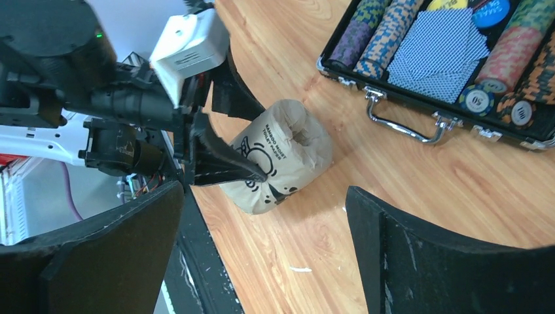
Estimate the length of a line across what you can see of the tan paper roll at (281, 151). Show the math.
Physical size ≈ 14.2 cm
Endpoints: (229, 196), (318, 121)
Size in pixels = √((318 − 229)² + (196 − 121)²) = 116 px
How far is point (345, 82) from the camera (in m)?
0.402
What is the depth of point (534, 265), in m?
0.044
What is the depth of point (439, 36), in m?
0.368
